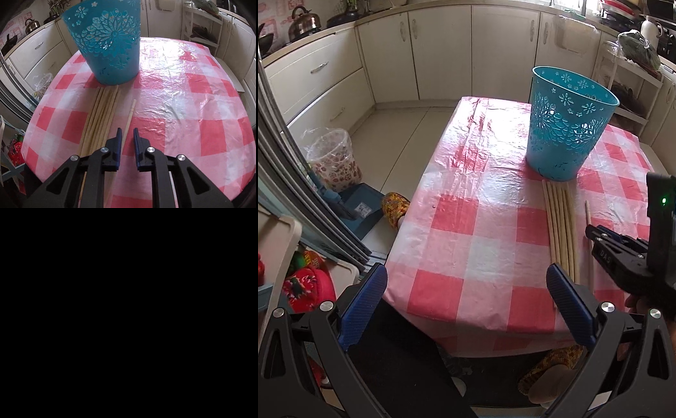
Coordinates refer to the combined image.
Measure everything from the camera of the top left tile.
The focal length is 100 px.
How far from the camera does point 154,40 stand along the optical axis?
292 mm

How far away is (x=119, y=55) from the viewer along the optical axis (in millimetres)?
134

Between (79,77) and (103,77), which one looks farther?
(79,77)

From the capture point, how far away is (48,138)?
139mm

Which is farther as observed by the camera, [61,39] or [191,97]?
[61,39]

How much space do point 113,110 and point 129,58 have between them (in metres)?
0.091

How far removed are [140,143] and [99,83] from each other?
6.15 inches

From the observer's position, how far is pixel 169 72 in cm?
19.0

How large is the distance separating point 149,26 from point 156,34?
12.9 centimetres

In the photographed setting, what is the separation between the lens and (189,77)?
0.571ft

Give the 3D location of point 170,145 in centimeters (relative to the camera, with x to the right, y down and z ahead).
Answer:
(5.6, 5.1, 11.3)

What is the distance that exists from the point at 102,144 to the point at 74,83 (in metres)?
0.173

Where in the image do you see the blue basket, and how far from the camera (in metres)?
(110, 45), 0.114 metres

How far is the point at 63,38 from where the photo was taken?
88.4 cm

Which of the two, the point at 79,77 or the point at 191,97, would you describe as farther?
the point at 79,77

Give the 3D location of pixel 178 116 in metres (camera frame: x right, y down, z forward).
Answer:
(0.076, 0.014, 0.134)

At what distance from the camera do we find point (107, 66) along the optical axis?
0.146m

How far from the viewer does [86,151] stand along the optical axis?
0.123m
